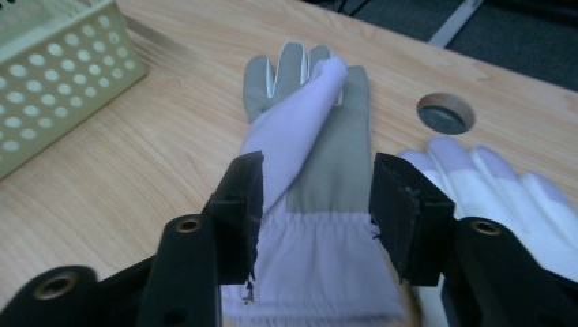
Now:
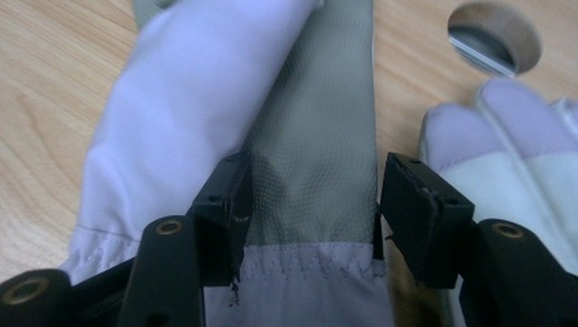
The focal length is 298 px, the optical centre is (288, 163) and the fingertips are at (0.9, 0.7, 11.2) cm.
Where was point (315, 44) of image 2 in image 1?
[336, 123]
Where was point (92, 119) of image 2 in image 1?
[223, 164]
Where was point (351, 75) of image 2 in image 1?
[356, 135]
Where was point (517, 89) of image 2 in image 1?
[448, 140]
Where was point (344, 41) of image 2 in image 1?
[353, 120]
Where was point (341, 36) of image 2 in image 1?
[351, 117]
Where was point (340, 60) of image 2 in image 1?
[350, 129]
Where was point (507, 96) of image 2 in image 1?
[442, 144]
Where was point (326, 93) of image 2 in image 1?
[344, 147]
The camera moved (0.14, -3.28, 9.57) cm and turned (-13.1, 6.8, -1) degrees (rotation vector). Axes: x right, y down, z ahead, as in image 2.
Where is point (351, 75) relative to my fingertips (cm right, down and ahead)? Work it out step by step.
In image 1: (356, 135)
Lens distortion: small
Corrected for the turn = (356, 135) rotated by (13.1, -6.8, 1) degrees = (323, 66)
Parallax in x = 323 - 351 = -28 px
Pixels from centre = 323 - 288 = 35 px
Depth = (focal length * move right - pixels from centre * move ahead) / parallax = (298 * 0.14 - 35 * 9.57) / (-28) = (41.72 - 334.95) / (-28) = -293.23 / (-28) = 10.5 cm
Right of the camera = (x - centre x) * depth / focal length = (351 - 288) * 10.5 / 298 = 2.2 cm
Down from the camera = (y - centre y) * depth / focal length = (75 - 163) * 10.5 / 298 = -3.1 cm
From the fingertips = (right, down, depth) - fingertips = (2.2, -3.1, 10.5) - (0.9, 0.7, 11.2) = (1.3, -3.8, -0.7) cm
Is that point where the fingertips would close? no
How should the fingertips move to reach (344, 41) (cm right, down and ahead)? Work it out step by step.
In image 1: (353, 120)
Lens distortion: small
Corrected for the turn = (353, 120) rotated by (13.1, -6.8, 1) degrees = (321, 49)
Parallax in x = 321 - 344 = -23 px
Pixels from centre = 321 - 288 = 33 px
Depth = (focal length * move right - pixels from centre * move ahead) / parallax = (298 * 0.14 - 33 * 9.57) / (-23) = (41.72 - 315.81) / (-23) = -274.09 / (-23) = 11.9 cm
Right of the camera = (x - centre x) * depth / focal length = (344 - 288) * 11.9 / 298 = 2.2 cm
Down from the camera = (y - centre y) * depth / focal length = (41 - 163) * 11.9 / 298 = -4.9 cm
From the fingertips = (right, down, depth) - fingertips = (2.2, -4.9, 11.9) - (0.9, 0.7, 11.2) = (1.3, -5.6, 0.7) cm
Is that point where the fingertips would close? no
